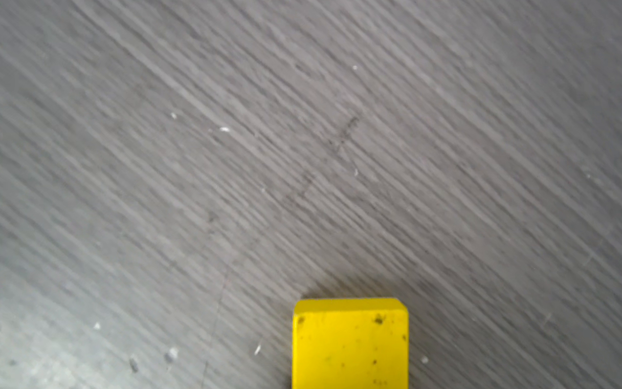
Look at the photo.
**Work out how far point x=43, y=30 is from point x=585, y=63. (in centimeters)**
My estimate is 16.0 cm.

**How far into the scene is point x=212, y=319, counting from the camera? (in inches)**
That's 3.9 in.

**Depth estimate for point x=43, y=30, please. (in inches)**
About 4.3 in.

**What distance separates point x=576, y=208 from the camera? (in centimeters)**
9.6 cm, roughly.

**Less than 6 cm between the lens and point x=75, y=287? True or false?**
False.

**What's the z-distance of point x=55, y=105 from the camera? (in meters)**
0.108 m, roughly.

